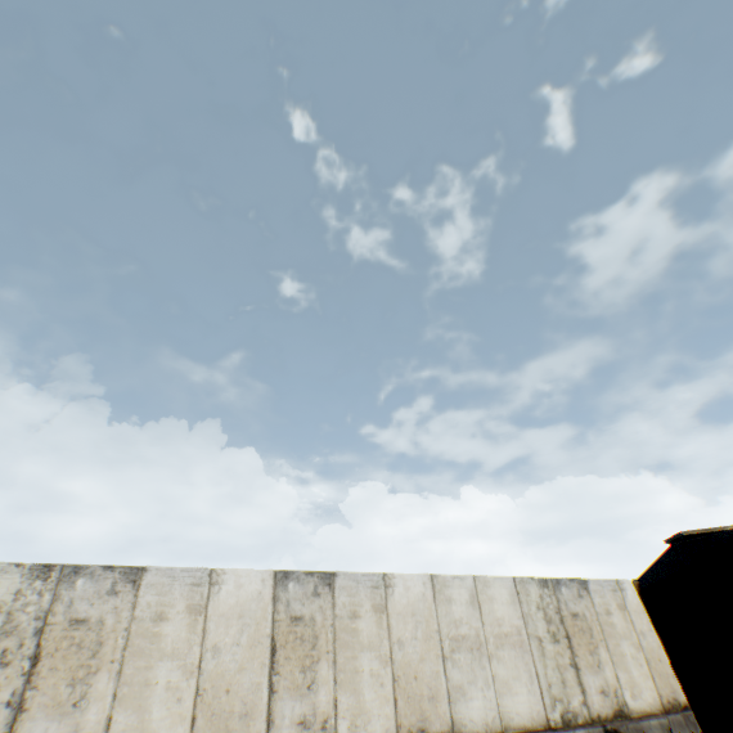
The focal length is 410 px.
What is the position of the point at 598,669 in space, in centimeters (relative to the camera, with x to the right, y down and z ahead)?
(556, 744, 985)

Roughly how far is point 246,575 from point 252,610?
62 centimetres

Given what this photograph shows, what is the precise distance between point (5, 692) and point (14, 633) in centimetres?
75

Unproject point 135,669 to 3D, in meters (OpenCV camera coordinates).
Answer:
(-3.77, 5.01, 6.31)

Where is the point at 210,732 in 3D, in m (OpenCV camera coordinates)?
(-2.54, 5.99, 6.27)

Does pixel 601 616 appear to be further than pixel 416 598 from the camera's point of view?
Yes

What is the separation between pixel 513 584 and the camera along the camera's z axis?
10186mm

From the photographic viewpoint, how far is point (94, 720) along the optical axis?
5.79m

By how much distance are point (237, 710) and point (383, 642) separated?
2976 mm

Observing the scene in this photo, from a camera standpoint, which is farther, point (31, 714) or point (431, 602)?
point (431, 602)

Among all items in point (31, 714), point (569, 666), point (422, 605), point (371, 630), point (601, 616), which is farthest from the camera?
point (601, 616)

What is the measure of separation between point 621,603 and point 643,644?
989mm

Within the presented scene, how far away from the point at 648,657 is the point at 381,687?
7.75 metres

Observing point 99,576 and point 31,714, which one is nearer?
point 31,714

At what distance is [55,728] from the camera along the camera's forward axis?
18.3 feet

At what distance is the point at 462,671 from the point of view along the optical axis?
847cm

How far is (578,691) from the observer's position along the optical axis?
9.32 metres

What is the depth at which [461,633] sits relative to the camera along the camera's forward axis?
8.92 metres

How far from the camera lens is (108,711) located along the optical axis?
591 cm

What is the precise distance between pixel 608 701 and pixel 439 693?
4603mm

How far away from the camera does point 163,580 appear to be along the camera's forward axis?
281 inches

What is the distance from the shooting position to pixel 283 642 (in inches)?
291

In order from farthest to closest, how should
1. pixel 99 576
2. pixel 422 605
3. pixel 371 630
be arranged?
pixel 422 605
pixel 371 630
pixel 99 576
